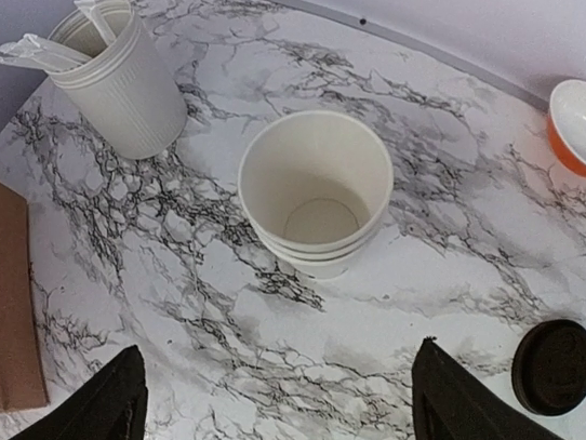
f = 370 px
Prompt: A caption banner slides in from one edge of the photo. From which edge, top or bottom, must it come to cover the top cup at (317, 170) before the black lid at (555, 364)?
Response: Top

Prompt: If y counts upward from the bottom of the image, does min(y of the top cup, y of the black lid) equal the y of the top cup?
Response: No

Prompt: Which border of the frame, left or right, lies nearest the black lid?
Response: Right

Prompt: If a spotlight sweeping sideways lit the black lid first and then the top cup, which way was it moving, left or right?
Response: Left

